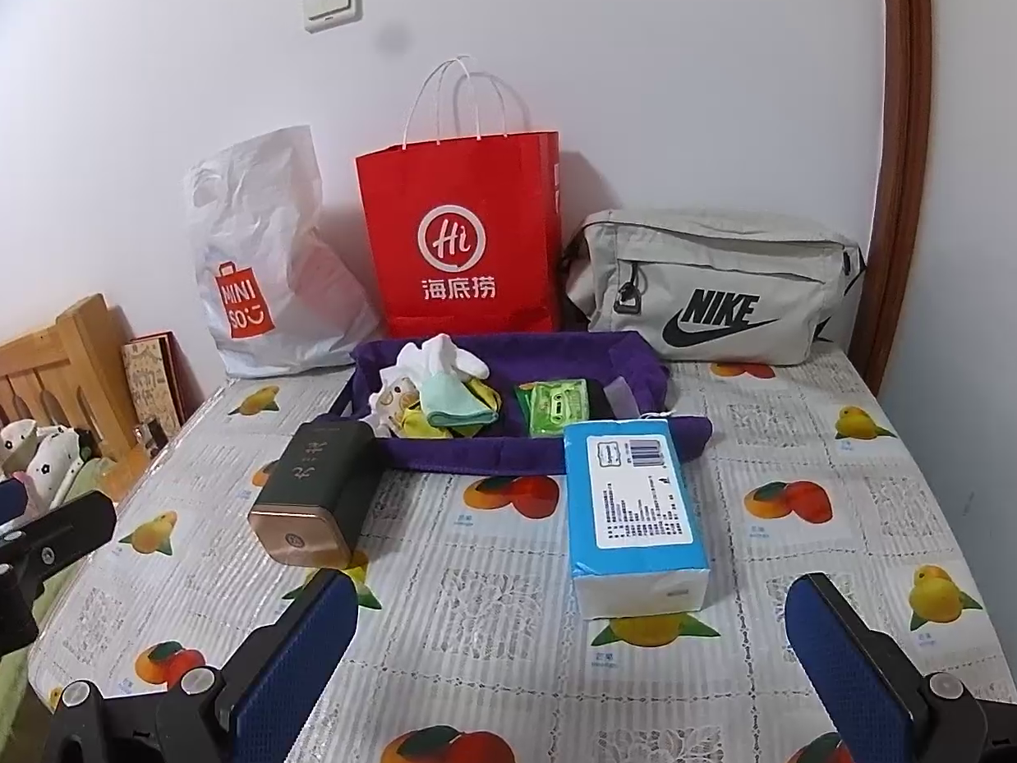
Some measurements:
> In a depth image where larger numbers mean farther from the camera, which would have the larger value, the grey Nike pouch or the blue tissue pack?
the grey Nike pouch
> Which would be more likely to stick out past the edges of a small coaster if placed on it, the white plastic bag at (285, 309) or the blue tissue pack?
the white plastic bag
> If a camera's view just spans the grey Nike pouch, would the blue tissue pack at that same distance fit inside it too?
yes
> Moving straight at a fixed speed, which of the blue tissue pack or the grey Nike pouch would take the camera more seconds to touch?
the grey Nike pouch
